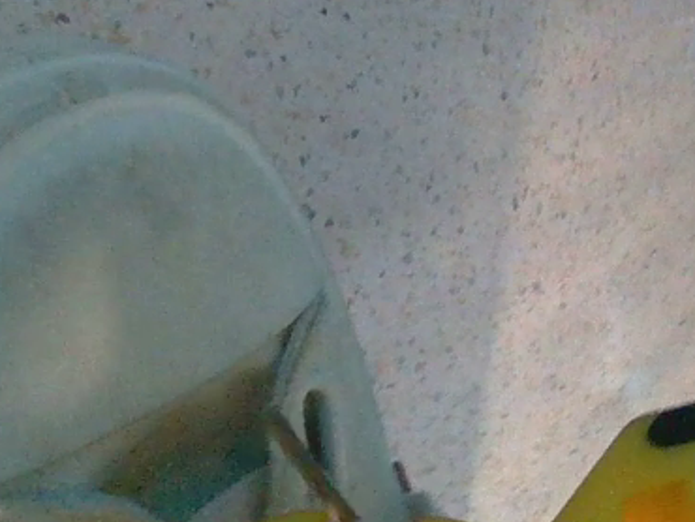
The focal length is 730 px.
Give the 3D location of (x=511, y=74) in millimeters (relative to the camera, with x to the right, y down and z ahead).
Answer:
(58, -65, 258)

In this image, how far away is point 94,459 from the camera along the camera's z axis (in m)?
0.09

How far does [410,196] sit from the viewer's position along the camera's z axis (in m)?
0.21

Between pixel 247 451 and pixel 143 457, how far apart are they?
0.02m

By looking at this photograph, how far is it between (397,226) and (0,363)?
0.455 feet

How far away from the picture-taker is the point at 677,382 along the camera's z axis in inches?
13.99

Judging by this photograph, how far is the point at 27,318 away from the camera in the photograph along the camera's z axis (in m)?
0.09

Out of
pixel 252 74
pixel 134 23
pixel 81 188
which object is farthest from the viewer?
pixel 252 74

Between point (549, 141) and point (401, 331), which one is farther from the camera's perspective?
point (549, 141)

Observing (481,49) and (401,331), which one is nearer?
(401,331)

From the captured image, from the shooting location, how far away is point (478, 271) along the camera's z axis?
9.34 inches

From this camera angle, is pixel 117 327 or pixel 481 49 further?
pixel 481 49

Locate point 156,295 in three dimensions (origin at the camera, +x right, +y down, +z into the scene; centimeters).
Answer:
(-2.5, 0.5, 9.5)

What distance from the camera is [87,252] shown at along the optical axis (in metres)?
0.09

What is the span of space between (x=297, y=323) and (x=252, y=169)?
2.4 centimetres

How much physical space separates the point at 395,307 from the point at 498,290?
5.3 cm

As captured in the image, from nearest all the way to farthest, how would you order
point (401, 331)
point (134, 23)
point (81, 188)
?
point (81, 188) → point (134, 23) → point (401, 331)

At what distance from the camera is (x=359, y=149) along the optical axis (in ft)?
0.65

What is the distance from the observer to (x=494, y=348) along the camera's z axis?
24.1 centimetres

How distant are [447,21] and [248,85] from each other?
87mm

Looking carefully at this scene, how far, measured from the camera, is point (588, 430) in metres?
0.29

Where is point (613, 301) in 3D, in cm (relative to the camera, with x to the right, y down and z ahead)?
(11.3, 1.7, 30.7)

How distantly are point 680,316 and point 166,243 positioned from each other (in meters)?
0.33
